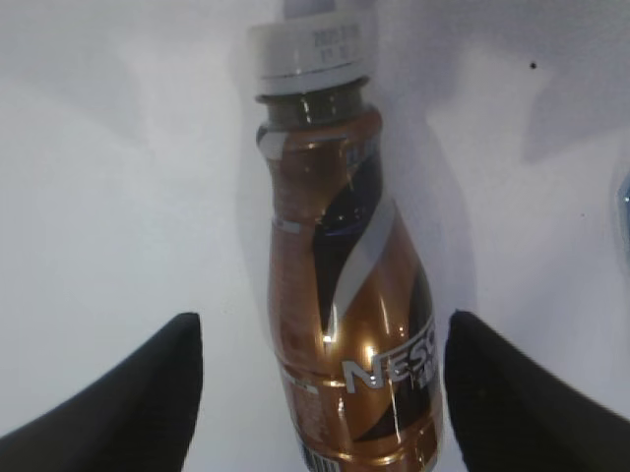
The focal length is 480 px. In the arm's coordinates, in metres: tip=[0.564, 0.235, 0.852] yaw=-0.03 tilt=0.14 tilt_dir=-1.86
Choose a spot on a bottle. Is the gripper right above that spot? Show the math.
Bottle: pixel (350, 310)
Going straight down, the gripper lands at: (327, 289)
Offset right in the picture ≈ 0.007 m
Offset up in the picture ≈ -0.006 m
Picture right, in the arm's axes = (cos(yaw), sin(yaw)) = (cos(-0.03), sin(-0.03)) = (1.000, -0.030)
Picture up, in the arm's axes = (-sin(yaw), cos(yaw)) = (0.030, 1.000)
Move = offset right × picture right + offset up × picture up = 0.007 × (1.000, -0.030) + (-0.006) × (0.030, 1.000) = (0.007, -0.006) m
Target = tip + move = (0.564, 0.235) + (0.007, -0.006) = (0.571, 0.229) m
Length of the move = √(0.007² + (-0.006)²) = 0.009 m
Lined up (within 0.02 m)? 0.009 < 0.02, so yes
